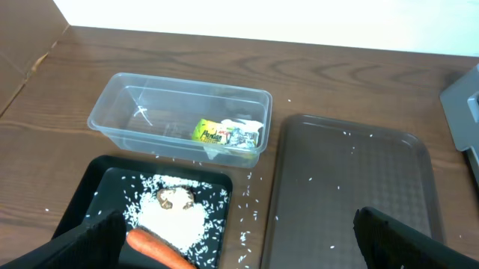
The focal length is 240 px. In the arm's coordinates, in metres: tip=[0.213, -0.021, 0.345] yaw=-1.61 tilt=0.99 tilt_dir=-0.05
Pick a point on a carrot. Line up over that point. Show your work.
Carrot: at (142, 241)
Where the gripper would land: (233, 263)
Error right in the picture ~ -0.149 m
Error up in the picture ~ 0.029 m
Picture right, in the arm's axes = (cos(yaw), sin(yaw)) = (cos(-1.61), sin(-1.61)) = (-0.039, -0.999)
Picture up, in the arm's axes = (-sin(yaw), cos(yaw)) = (0.999, -0.039)
Move = error right * picture right + error up * picture up = -0.149 * (-0.039, -0.999) + 0.029 * (0.999, -0.039) = (0.035, 0.148) m
New position = tip + move = (0.213, -0.021) + (0.035, 0.148) = (0.248, 0.127) m
Length of the move = sqrt(0.035**2 + 0.148**2) = 0.152 m
Lined up already (within 0.02 m)? 0.152 >= 0.02, so no
